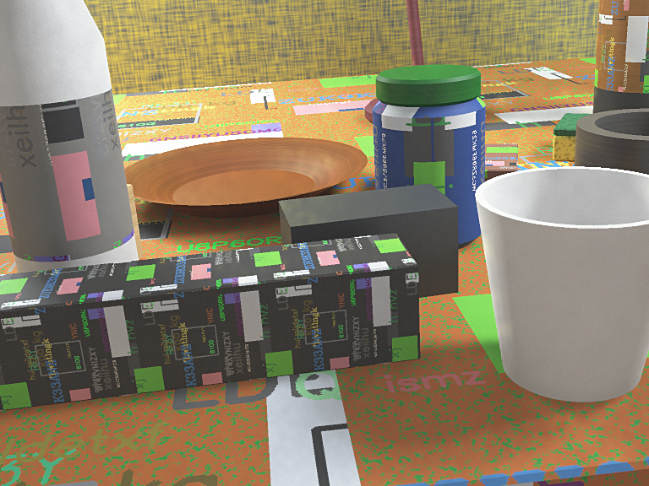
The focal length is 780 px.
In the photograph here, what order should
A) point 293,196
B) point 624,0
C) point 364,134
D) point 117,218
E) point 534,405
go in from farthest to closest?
point 364,134 → point 624,0 → point 293,196 → point 117,218 → point 534,405

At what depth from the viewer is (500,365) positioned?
33.5 cm

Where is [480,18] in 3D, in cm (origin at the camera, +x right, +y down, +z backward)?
(22.2, -31.9, -111.0)

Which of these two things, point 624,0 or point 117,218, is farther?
point 624,0

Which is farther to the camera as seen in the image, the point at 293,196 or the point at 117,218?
the point at 293,196

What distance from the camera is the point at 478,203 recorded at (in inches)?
11.92

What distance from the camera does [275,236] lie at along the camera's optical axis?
505mm

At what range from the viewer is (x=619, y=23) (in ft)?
2.172

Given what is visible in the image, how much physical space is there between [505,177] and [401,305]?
7.0cm

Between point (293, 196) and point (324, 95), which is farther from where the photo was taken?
point (324, 95)

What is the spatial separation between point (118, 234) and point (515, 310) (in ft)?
0.647

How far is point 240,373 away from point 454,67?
0.233 meters

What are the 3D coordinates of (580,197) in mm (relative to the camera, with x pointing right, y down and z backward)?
(111, -20, -338)

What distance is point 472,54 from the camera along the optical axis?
1.126 metres

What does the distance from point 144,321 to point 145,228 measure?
227mm

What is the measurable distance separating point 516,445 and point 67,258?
0.222 meters

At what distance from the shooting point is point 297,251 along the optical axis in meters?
0.351

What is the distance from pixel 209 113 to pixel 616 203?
656mm

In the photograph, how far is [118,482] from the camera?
27.6 cm

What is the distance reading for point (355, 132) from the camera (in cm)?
77.7

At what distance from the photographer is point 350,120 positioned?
0.832 m

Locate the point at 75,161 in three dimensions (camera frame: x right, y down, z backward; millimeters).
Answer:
(-115, -38, -360)

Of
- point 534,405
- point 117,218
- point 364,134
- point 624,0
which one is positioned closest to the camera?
point 534,405
